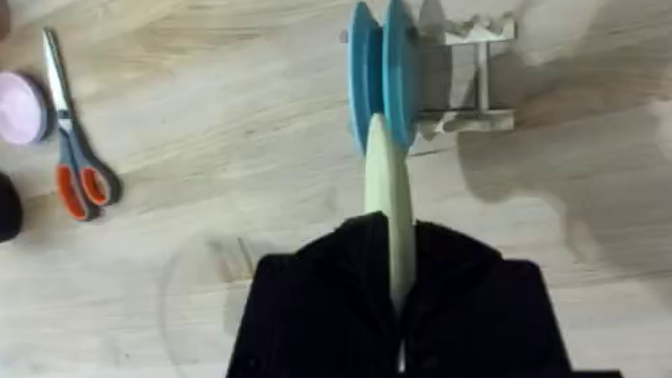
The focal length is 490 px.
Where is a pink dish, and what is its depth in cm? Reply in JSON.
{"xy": [16, 107], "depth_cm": 55.3}
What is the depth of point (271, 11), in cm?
44.3
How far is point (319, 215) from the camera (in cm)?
47.3
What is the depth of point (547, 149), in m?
0.394
